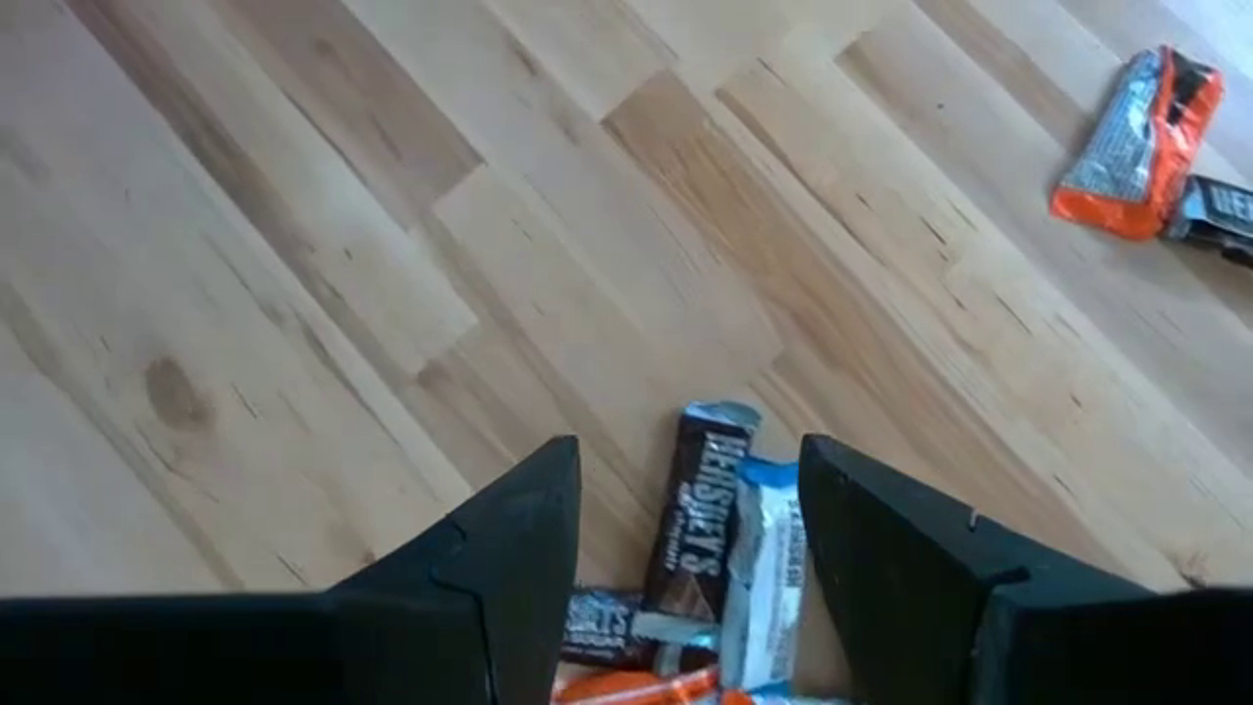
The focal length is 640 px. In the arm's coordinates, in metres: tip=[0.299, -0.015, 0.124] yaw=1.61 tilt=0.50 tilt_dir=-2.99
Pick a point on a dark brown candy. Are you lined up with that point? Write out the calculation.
Dark brown candy: at (696, 519)
Where the gripper would land: (688, 449)
Offset right in the image ≈ 0.003 m
Offset up in the image ≈ -0.025 m
Image right, in the arm's axes = (cos(yaw), sin(yaw)) = (cos(1.61), sin(1.61)) = (-0.039, 0.999)
Image up, in the arm's axes = (-sin(yaw), cos(yaw)) = (-0.999, -0.039)
Move = offset right * image right + offset up * image up = 0.003 * (-0.039, 0.999) + (-0.025) * (-0.999, -0.039) = (0.025, 0.004) m
Target = tip + move = (0.299, -0.015) + (0.025, 0.004) = (0.324, -0.011) m
Length of the move = sqrt(0.025^2 + 0.004^2) = 0.025 m
Lined up (within 0.02 m)? 0.025 >= 0.02, so no
